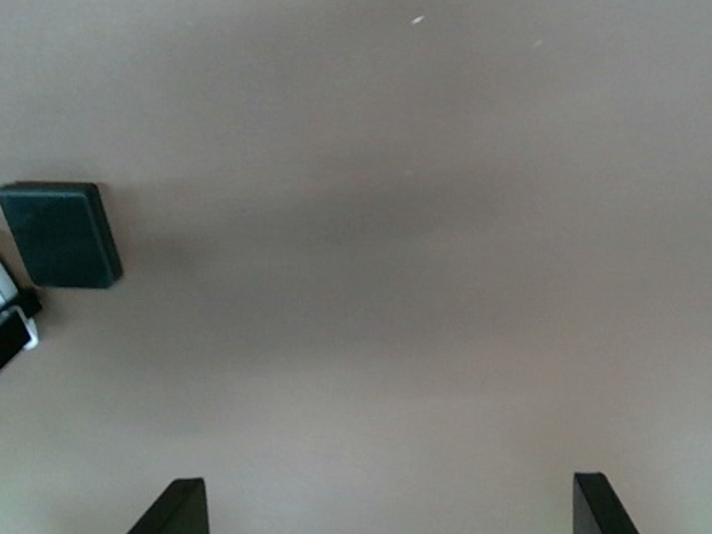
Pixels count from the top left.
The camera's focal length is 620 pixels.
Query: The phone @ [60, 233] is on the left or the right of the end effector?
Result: left
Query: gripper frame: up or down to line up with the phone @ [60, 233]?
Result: up
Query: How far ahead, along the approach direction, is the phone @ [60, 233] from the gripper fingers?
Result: 29.8 cm
